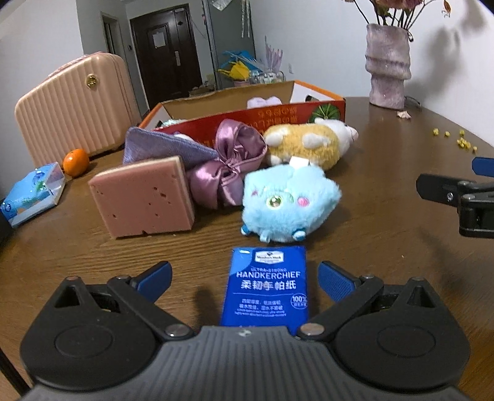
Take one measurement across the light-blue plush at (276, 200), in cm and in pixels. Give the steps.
Real size ≈ 8.5 cm
Opposite edges: (242, 198), (338, 204)
Apparent size = √((338 - 242)² + (204 - 198)²) = 96 px
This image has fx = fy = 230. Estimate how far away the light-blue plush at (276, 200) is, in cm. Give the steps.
Depth = focal length × real size / apparent size = 230 × 8.5 / 96 = 20.4 cm
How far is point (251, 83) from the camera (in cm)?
202.0
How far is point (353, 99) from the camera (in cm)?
58.2
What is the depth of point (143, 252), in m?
0.213
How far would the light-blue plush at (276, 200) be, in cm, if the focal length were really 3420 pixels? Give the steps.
Depth = focal length × real size / apparent size = 3420 × 8.5 / 96 = 302.8 cm
